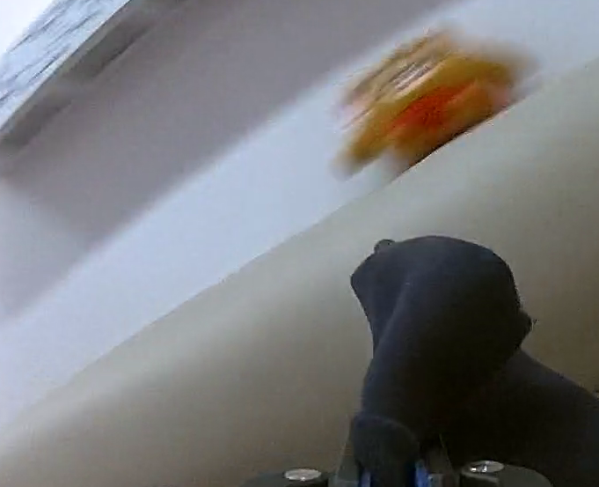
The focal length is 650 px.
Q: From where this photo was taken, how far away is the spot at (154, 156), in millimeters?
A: I'd estimate 981 mm.
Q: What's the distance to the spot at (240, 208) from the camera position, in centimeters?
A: I'd say 90.9 cm.
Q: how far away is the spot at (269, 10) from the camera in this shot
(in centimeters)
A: Looks like 89.9 cm.
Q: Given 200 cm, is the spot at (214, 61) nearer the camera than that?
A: Yes
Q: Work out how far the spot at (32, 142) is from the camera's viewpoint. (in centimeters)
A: I'd say 111.6 cm.
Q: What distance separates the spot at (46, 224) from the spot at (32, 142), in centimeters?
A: Approximately 15.7 cm.
